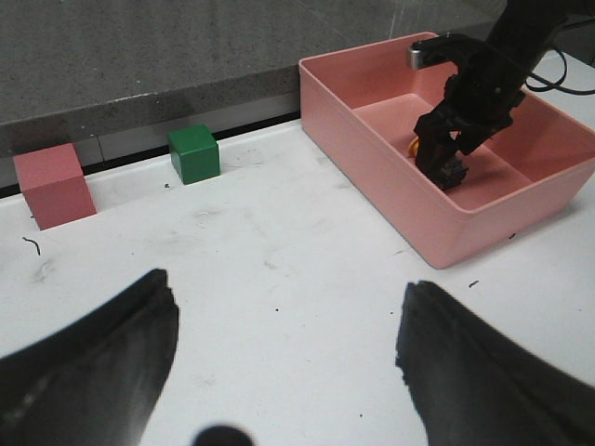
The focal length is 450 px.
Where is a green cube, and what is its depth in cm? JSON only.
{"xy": [192, 144], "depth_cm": 54.3}
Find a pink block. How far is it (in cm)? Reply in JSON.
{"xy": [52, 183], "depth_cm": 46.6}
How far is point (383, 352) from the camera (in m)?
0.42
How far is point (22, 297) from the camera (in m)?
0.44
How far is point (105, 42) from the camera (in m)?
0.61
